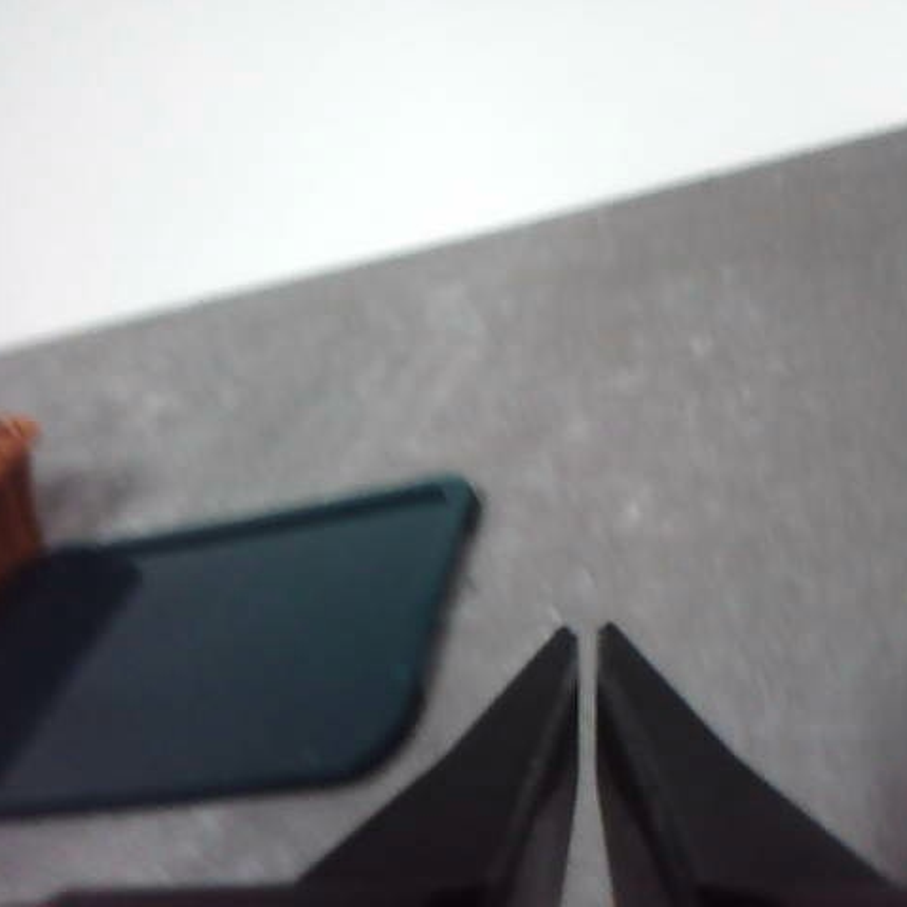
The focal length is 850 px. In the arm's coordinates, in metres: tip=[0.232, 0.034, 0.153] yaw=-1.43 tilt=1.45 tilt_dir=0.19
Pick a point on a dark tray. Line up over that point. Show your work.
Dark tray: at (228, 644)
Where the gripper would land: below the image
Gap right in the image ≈ -0.196 m
Gap up in the image ≈ 0.186 m
Image right, in the arm's axes = (cos(yaw), sin(yaw)) = (cos(-1.43), sin(-1.43)) = (0.140, -0.990)
Image up, in the arm's axes = (-sin(yaw), cos(yaw)) = (0.990, 0.140)
Move = gap right × image right + gap up × image up = -0.196 × (0.140, -0.990) + 0.186 × (0.990, 0.140) = (0.157, 0.220) m
New position = tip + move = (0.232, 0.034) + (0.157, 0.220) = (0.389, 0.254) m
Length of the move = √(0.157² + 0.220²) = 0.270 m
Already lined up (within 0.02 m)? 0.270 ≥ 0.02, so no
